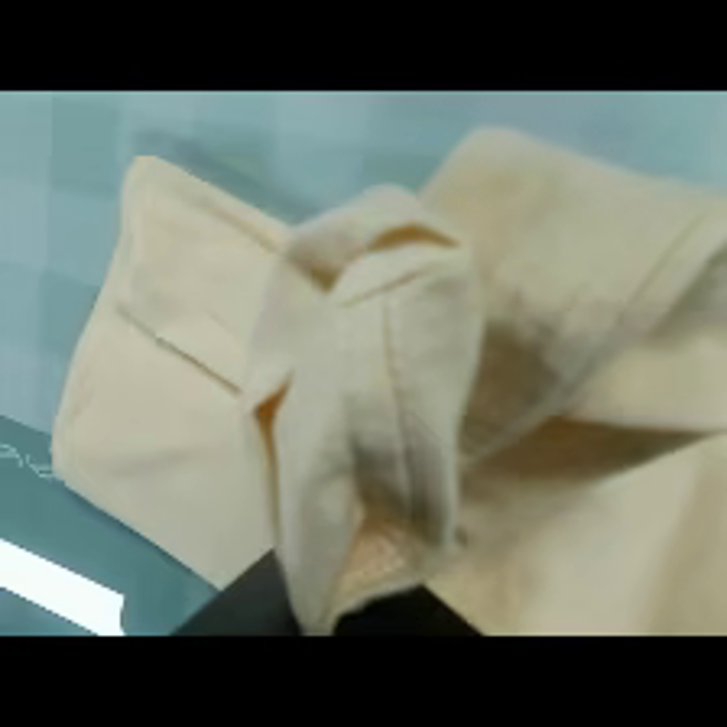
Question: How far back is pixel (118, 128) relative to pixel (501, 124), as seen by the camera?
Answer: 74 mm

Question: what depth is pixel (189, 293) at
Answer: 320 mm

Question: How far does pixel (316, 180) sit from pixel (245, 608)?
Answer: 199 mm

Question: So which is further, pixel (40, 322) or pixel (316, 180)?
Answer: pixel (40, 322)

